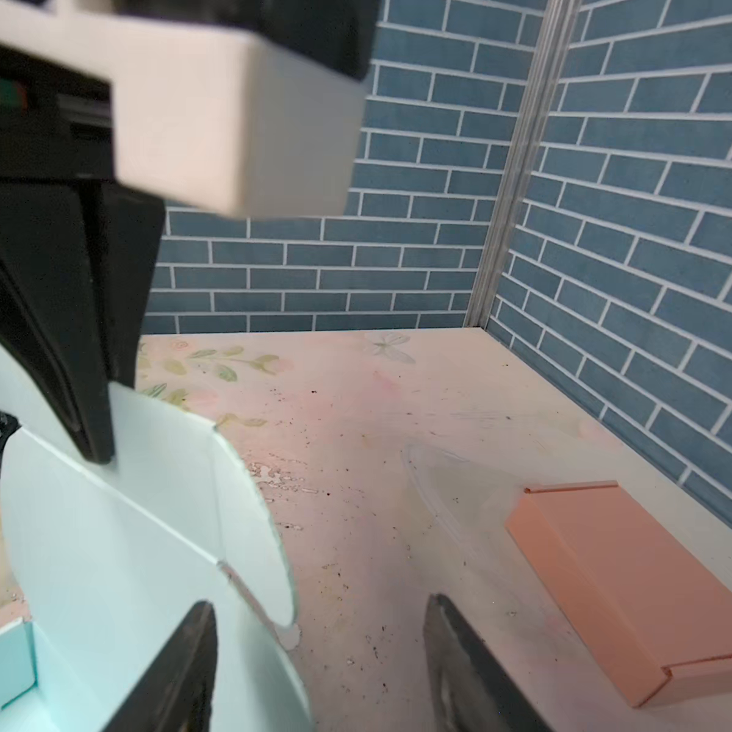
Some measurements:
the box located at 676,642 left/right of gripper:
right
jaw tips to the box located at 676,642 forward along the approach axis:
4.2 in
